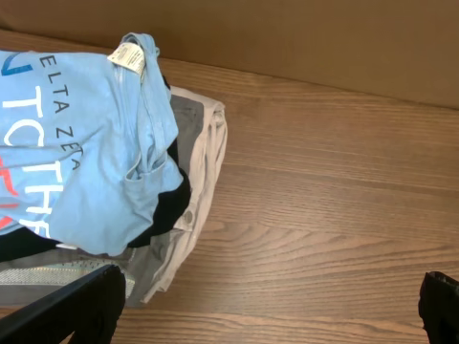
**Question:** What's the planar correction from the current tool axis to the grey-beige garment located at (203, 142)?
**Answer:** 0.096 m left / 0.077 m down

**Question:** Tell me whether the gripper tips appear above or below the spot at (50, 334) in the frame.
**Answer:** above

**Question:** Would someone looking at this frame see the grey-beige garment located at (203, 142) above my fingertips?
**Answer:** yes

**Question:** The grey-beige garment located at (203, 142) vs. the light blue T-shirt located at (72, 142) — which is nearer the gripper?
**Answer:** the light blue T-shirt

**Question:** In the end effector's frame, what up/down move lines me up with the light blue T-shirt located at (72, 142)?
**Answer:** 0.031 m down

